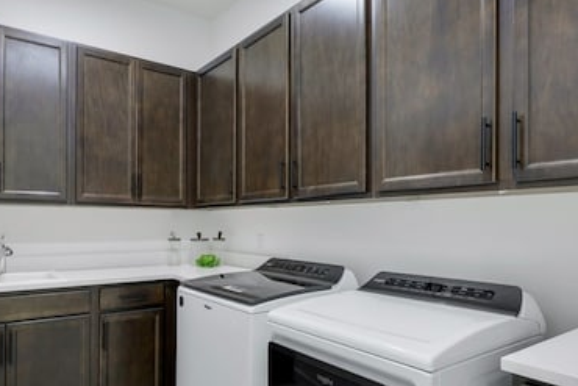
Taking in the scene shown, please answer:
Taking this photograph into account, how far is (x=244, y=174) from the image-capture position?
8.63 feet

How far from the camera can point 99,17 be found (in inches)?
125

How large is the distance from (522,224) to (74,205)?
2.52m

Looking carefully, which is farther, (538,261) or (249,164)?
(249,164)

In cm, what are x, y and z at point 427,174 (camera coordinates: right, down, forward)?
(51, -6, 164)

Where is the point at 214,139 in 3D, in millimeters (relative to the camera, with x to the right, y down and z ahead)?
(-533, -366, 2996)

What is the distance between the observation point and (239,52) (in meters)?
2.72

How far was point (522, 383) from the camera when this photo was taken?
1.15 meters

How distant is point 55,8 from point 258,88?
1.69m

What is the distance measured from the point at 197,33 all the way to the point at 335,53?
2115 millimetres

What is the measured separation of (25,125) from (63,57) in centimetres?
52

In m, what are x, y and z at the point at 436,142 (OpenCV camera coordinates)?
(0.53, -0.18, 1.62)

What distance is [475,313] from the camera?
153 cm

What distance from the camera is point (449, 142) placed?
1.58 m

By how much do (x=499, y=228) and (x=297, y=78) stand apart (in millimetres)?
1177

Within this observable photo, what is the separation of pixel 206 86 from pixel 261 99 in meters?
0.80

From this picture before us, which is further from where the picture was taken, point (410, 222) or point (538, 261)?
point (410, 222)

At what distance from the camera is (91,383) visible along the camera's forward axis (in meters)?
2.44

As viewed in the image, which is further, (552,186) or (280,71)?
(280,71)

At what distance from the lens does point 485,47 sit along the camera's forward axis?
1.49 m

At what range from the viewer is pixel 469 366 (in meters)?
1.25

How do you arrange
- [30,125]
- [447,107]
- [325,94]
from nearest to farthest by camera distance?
[447,107], [325,94], [30,125]

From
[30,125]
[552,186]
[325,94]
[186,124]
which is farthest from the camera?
[186,124]
